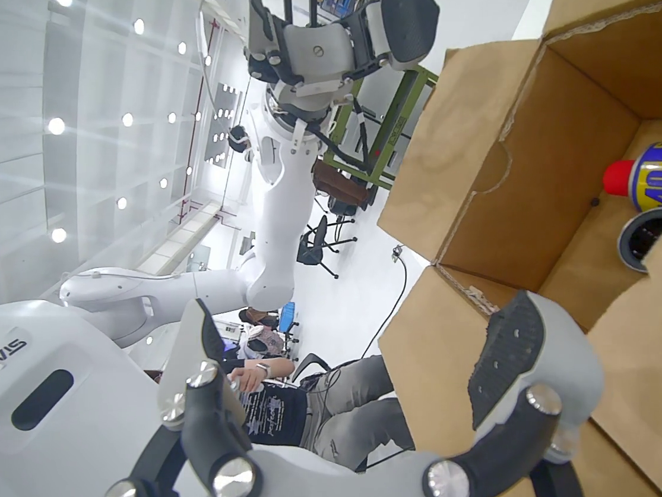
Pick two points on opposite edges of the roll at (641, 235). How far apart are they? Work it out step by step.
True size: about 4.6 cm
Opposite edges: (627, 265), (655, 209)
Apparent size = sqrt((655 - 627)^2 + (265 - 209)^2) = 63 px
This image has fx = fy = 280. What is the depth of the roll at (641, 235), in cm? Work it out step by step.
Distance from the camera = focal length * true size / apparent size = 280 * 4.6 / 63 = 20.4 cm
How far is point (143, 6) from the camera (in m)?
3.77
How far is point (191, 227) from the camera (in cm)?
574.9
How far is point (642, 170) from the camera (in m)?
0.21
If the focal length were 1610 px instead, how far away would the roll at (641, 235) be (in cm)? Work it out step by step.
Distance from the camera = focal length * true size / apparent size = 1610 * 4.6 / 63 = 117.6 cm
